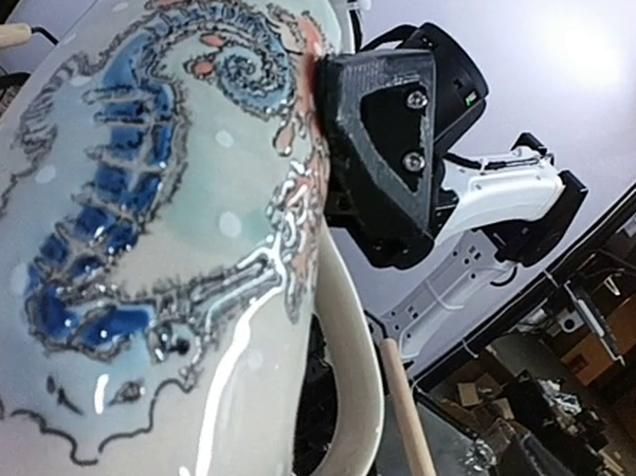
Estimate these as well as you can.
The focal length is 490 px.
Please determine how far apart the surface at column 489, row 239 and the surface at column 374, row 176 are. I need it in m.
approximately 0.42 meters

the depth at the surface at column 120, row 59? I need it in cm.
approximately 9 centimeters

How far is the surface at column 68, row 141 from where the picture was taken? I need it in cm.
approximately 8 centimeters

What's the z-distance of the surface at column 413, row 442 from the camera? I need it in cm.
approximately 37 centimeters

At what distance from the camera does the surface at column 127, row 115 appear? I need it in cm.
approximately 8 centimeters

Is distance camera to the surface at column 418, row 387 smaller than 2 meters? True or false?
true

